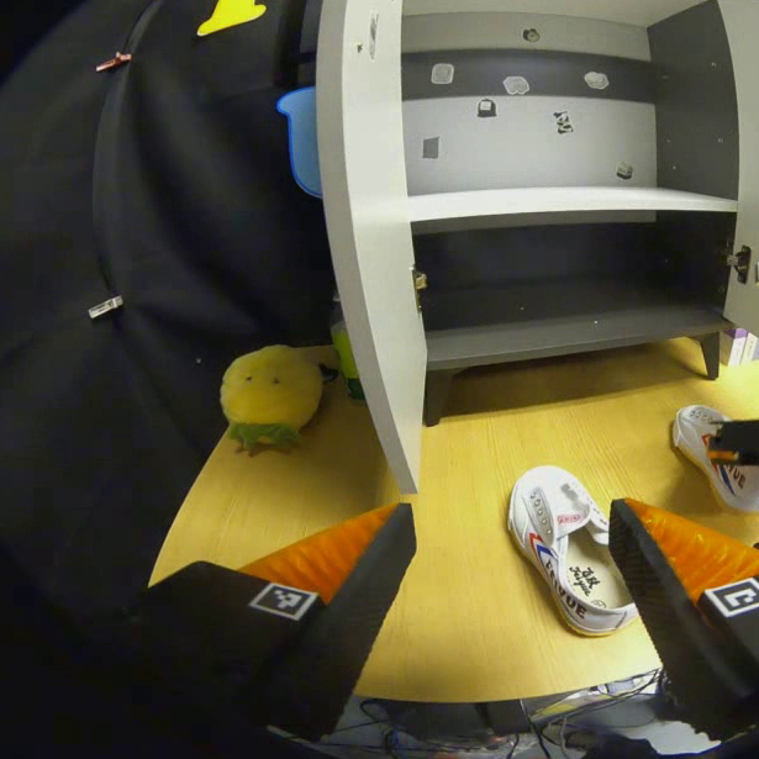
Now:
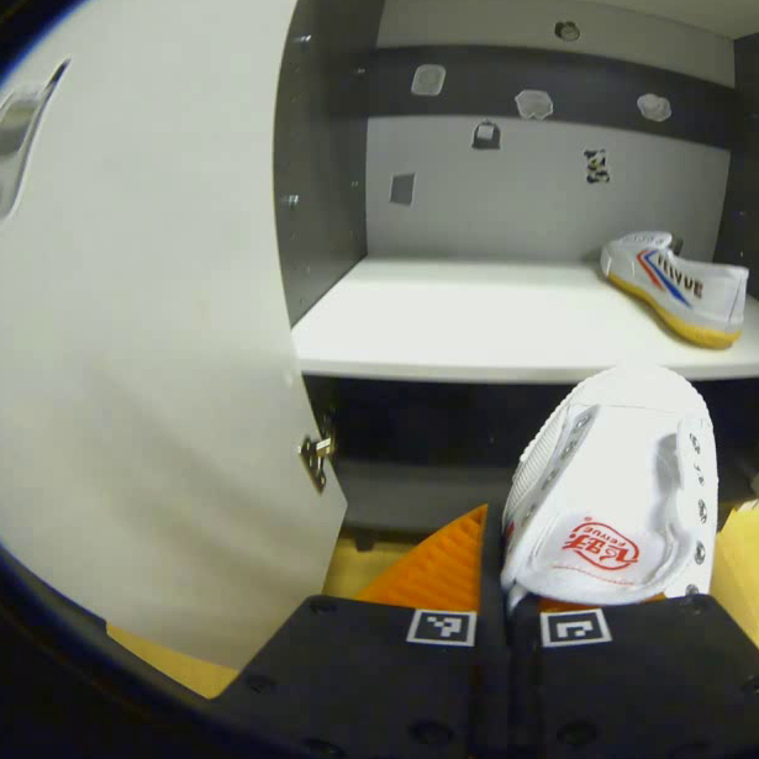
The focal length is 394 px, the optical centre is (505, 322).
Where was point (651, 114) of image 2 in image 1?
[594, 84]
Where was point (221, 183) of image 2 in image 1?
[392, 102]
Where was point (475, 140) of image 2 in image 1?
[479, 111]
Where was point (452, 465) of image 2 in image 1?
[502, 320]
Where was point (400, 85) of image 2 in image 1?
[423, 78]
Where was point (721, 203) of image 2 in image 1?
[654, 138]
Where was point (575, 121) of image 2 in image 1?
[545, 94]
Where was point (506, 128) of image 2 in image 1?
[499, 102]
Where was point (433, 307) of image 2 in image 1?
[481, 200]
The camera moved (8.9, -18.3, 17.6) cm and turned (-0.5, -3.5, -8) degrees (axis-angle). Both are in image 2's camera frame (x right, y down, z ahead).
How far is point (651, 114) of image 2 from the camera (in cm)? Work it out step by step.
Same point in image 1: (594, 84)
Lens distortion: too large to triangulate
Depth by eye: about 41.5 cm
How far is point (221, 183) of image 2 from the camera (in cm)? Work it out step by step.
Same point in image 1: (392, 102)
Lens distortion: too large to triangulate
Depth by eye: about 15.1 cm
